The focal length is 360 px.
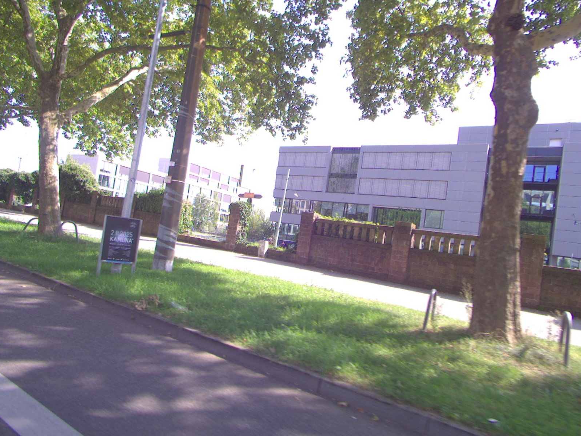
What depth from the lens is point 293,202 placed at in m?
65.7

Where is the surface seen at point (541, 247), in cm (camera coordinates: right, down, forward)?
(885, 102, 1236)

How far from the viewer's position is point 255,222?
79.0m

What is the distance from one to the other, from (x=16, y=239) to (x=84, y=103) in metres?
6.05

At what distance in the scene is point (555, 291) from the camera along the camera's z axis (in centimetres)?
1205

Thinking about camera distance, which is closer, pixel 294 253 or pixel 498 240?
pixel 498 240

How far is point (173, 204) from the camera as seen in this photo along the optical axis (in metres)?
9.56

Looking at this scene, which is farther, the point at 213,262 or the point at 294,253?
the point at 294,253

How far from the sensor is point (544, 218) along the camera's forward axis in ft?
141

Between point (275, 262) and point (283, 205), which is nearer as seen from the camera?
point (275, 262)

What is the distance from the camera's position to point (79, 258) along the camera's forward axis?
9.11 meters

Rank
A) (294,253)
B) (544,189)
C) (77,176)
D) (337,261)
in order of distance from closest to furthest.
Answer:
(337,261)
(294,253)
(77,176)
(544,189)

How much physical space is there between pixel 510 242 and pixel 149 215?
22697mm

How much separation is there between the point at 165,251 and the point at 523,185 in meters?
8.11

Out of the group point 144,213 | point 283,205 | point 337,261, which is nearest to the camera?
point 337,261

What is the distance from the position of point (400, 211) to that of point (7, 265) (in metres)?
47.1

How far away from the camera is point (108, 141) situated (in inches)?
1089

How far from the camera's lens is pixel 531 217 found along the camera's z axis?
43.6 meters

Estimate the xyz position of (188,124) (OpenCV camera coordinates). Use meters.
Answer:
(-2.73, -2.40, 9.77)

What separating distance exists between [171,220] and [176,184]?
0.93 m

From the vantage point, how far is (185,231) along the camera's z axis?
22.6 metres

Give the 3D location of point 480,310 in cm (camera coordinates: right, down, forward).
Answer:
(300, 141, 552)

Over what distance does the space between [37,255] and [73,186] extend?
971 inches
